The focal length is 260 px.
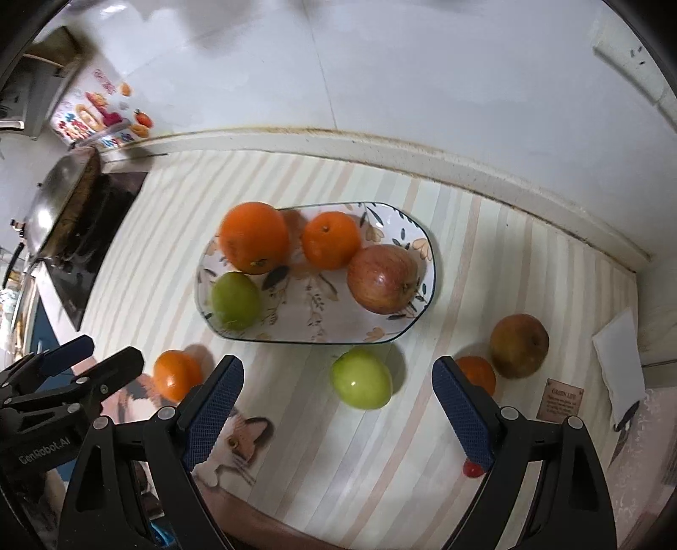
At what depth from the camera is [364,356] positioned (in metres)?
0.23

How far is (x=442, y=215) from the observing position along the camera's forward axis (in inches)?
11.58

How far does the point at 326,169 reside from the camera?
0.35 m

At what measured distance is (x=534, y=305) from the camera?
0.24 m

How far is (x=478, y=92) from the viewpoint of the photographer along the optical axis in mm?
173

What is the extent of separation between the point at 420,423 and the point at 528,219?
28.9 centimetres

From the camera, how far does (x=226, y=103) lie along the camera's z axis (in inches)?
11.81

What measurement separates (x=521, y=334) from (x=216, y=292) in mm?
297

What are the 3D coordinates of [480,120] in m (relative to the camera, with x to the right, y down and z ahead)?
(0.153, -0.176, 0.204)

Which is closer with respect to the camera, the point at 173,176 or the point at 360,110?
the point at 360,110

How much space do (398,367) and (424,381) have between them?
31 millimetres

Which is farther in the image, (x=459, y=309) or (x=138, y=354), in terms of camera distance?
(x=459, y=309)

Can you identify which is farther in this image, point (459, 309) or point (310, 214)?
point (310, 214)

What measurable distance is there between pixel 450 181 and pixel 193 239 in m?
0.38

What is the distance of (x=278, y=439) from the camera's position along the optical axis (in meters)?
0.25

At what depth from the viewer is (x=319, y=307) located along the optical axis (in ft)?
0.91

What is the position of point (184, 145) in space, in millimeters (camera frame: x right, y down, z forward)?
(-312, -293, 417)
